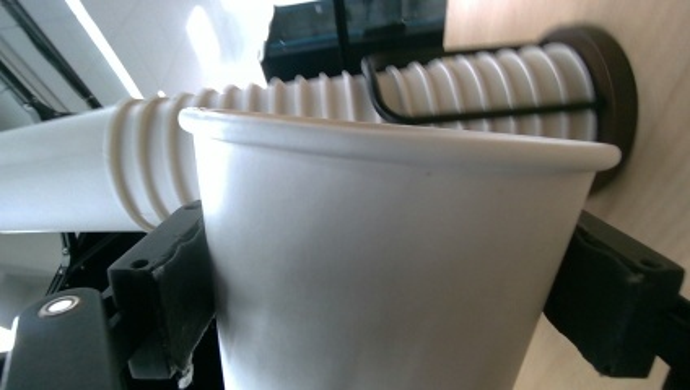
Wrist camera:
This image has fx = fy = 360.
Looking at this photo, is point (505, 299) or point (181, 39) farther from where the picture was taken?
point (181, 39)
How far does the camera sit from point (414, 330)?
approx. 6.0 cm
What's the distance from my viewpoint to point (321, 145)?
approx. 4.9 cm
